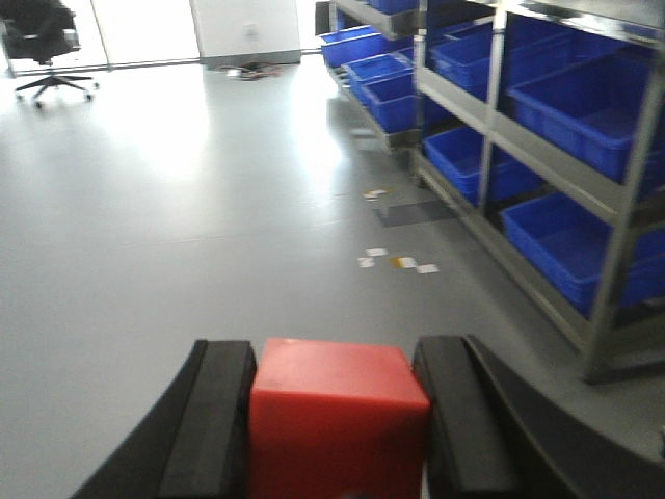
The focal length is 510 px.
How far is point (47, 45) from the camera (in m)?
3.638
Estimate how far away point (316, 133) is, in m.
3.144
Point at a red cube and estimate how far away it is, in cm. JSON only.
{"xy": [340, 410], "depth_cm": 9.6}
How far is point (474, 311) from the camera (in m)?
1.685
